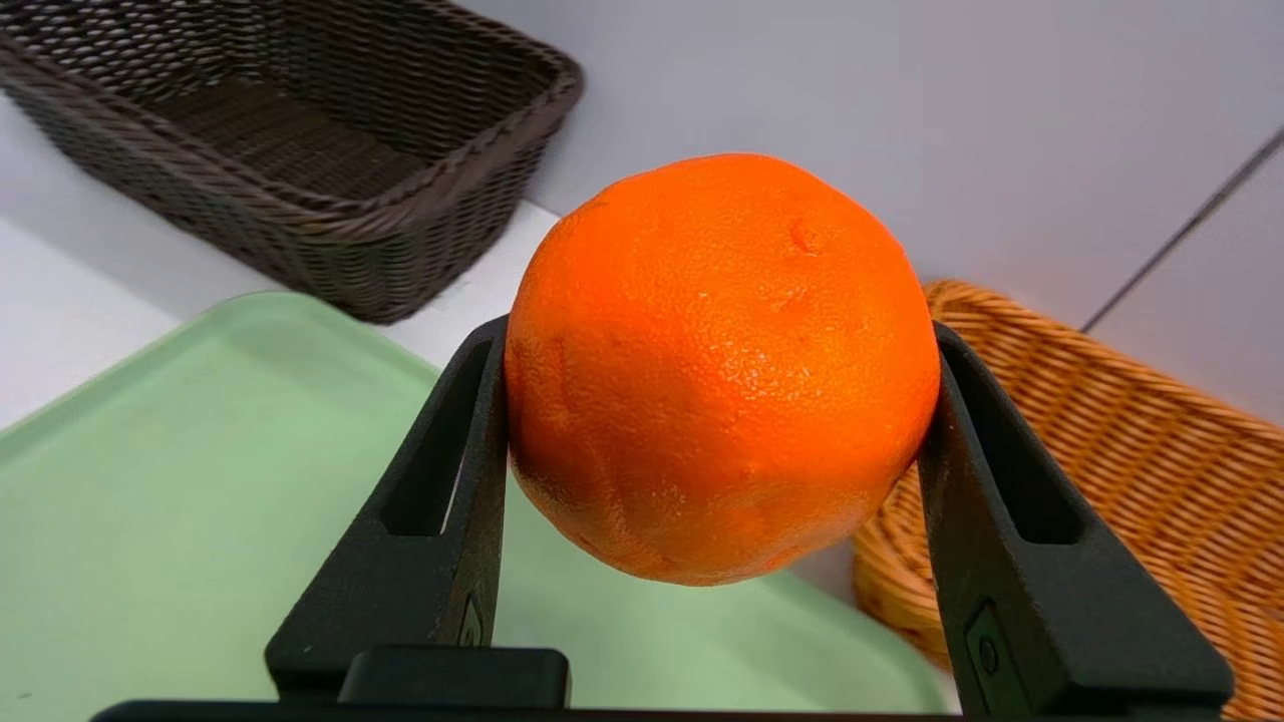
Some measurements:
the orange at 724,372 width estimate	6.5cm
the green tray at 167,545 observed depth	25.2cm
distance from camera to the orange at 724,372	8.0cm
